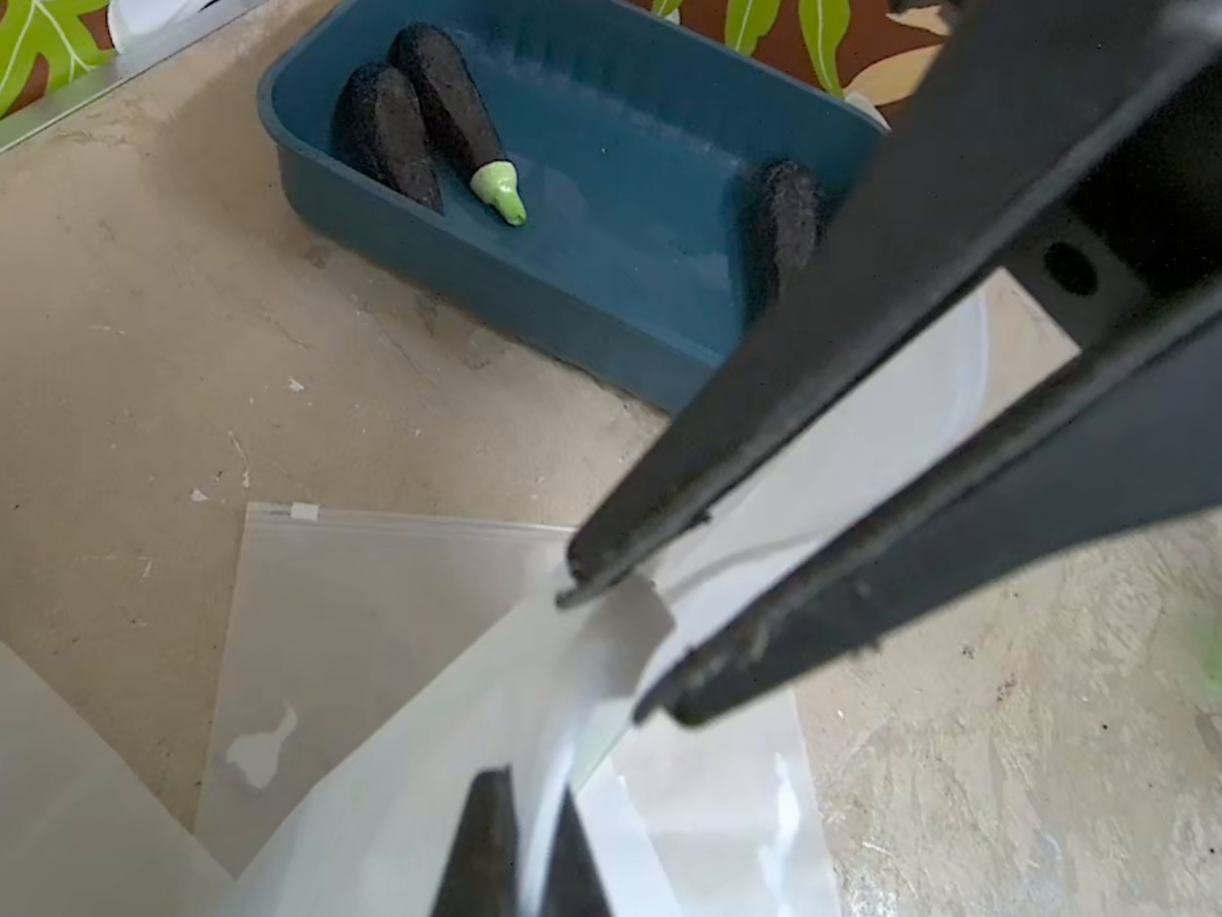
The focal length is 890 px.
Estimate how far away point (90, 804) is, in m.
0.316
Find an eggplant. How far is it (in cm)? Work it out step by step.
Pixel: (424, 52)
Edge pixels: (411, 27), (508, 223)
Span in the image = √((508 − 411)² + (223 − 27)²) = 219 px
Physical span ≈ 14.4 cm
Distance from the camera = focal length × physical span / span in the image = 890 × 14.4 / 219 = 58.5 cm
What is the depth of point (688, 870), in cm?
35.1
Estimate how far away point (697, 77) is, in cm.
59.3
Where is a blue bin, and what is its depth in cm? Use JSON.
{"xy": [644, 123], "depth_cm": 61.9}
